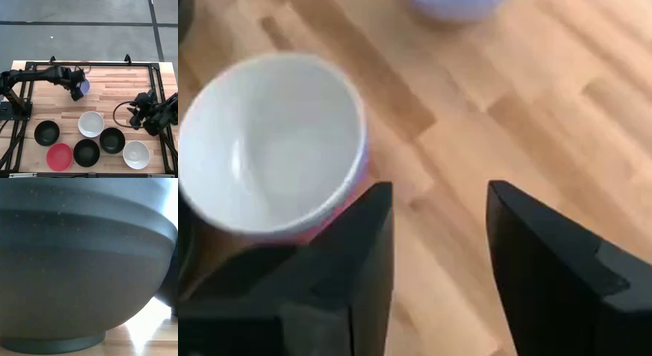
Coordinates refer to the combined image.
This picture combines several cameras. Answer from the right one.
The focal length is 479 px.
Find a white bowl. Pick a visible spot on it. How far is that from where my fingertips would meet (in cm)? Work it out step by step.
Where the fingertips would meet: pixel (446, 201), depth ≈ 10.9 cm
White bowl: pixel (271, 145), depth ≈ 45.7 cm
Forward = object depth − fingertip depth = 45.7 − 10.9 = 34.8 cm
Right of the fingertips ≈ -13.4 cm
Down from the fingertips ≈ 0.6 cm
Distance = √(forward² + right² + down²) = √(34.8² + (-13.4)² + 0.6²) = 37.3 cm
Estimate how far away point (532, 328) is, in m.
0.080
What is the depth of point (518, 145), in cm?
47.2
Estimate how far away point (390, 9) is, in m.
0.552
